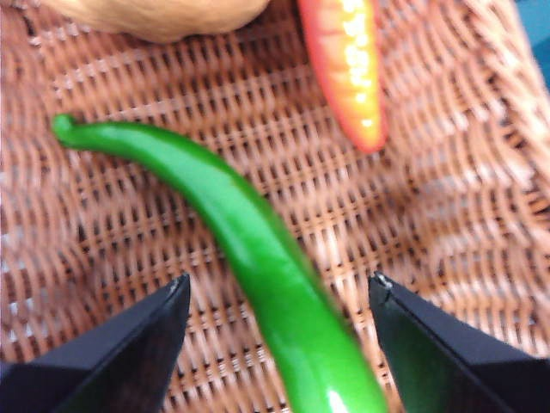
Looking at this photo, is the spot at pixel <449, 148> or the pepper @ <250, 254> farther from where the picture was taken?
the spot at pixel <449, 148>

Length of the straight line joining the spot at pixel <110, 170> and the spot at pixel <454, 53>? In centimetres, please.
14.6 centimetres

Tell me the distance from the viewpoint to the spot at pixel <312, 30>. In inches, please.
6.1 inches

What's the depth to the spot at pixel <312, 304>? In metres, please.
0.133 metres

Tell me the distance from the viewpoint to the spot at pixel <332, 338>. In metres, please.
0.132 metres

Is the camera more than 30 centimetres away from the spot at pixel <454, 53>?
no

